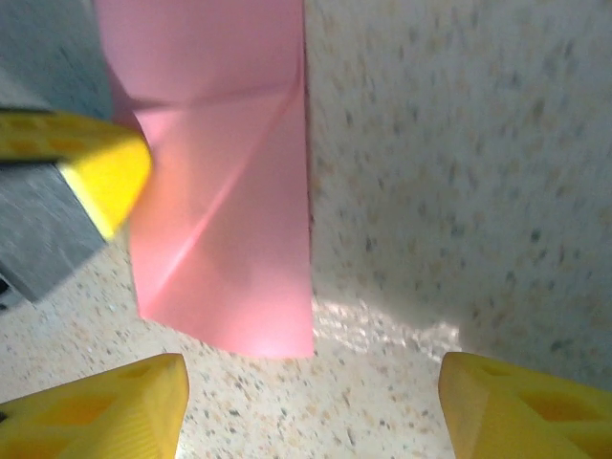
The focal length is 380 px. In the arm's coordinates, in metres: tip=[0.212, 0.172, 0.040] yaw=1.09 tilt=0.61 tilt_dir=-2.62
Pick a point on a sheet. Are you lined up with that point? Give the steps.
Sheet: at (230, 143)
Going straight down, the gripper lands at: (362, 328)
Gap right in the image ~ -0.051 m
Gap up in the image ~ 0.060 m
Image right, in the arm's axes = (cos(yaw), sin(yaw)) = (cos(1.09), sin(1.09)) = (0.462, 0.887)
Image up, in the arm's axes = (-sin(yaw), cos(yaw)) = (-0.887, 0.462)
Move = gap right * image right + gap up * image up = -0.051 * (0.462, 0.887) + 0.060 * (-0.887, 0.462) = (-0.077, -0.018) m
Target = tip + move = (0.212, 0.172) + (-0.077, -0.018) = (0.135, 0.154) m
Distance to move = sqrt((-0.077)**2 + (-0.018)**2) = 0.079 m
Lined up (within 0.02 m)? 0.079 >= 0.02, so no
